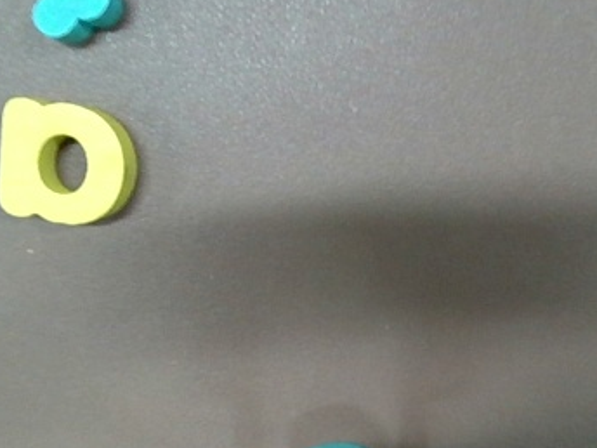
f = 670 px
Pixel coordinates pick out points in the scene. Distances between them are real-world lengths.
d(pixel (228, 165), pixel (59, 226)) - 3.9 cm
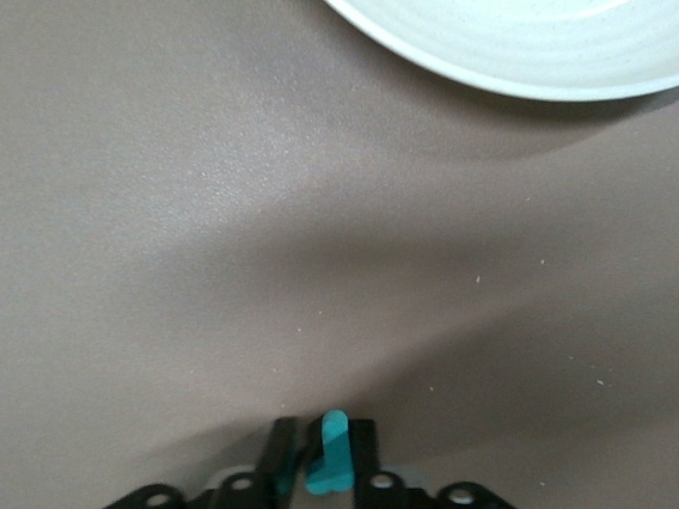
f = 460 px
d(pixel (129, 61), pixel (199, 397)) - 10.7 cm
